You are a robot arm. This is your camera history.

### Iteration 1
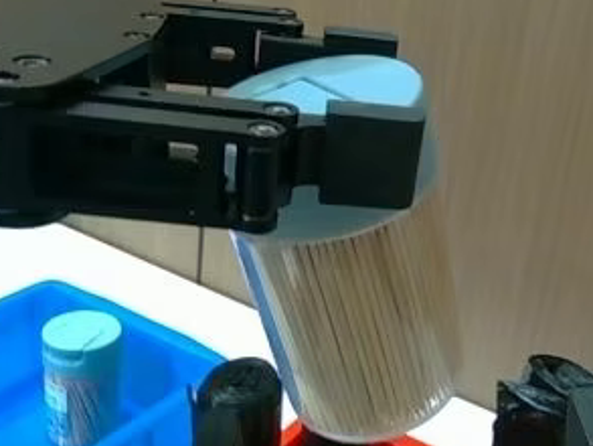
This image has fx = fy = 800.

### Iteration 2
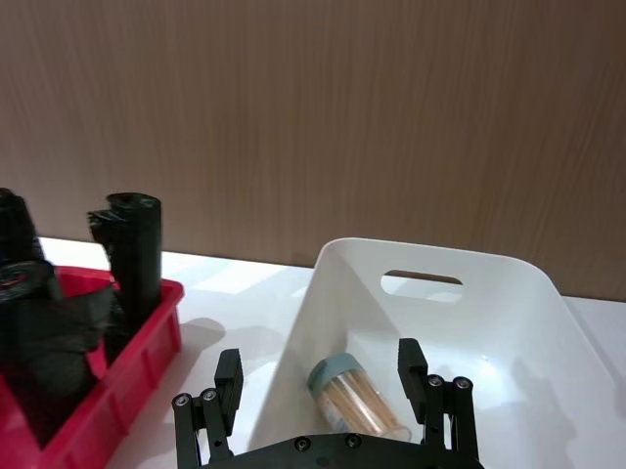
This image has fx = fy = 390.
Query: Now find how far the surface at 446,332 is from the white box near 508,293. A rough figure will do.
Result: 72 mm
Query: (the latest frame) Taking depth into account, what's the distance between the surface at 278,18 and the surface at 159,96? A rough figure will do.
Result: 169 mm
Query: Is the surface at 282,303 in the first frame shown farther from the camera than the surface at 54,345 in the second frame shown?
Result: nope
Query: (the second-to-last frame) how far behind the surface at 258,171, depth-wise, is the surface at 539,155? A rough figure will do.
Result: 413 mm
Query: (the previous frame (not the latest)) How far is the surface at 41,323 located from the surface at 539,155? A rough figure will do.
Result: 380 mm
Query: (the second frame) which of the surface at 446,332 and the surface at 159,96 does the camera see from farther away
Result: the surface at 159,96
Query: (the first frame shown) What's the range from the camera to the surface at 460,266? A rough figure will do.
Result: 609 mm
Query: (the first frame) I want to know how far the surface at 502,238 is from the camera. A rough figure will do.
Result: 581 mm
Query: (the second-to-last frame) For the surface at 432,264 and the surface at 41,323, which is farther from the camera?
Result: the surface at 41,323
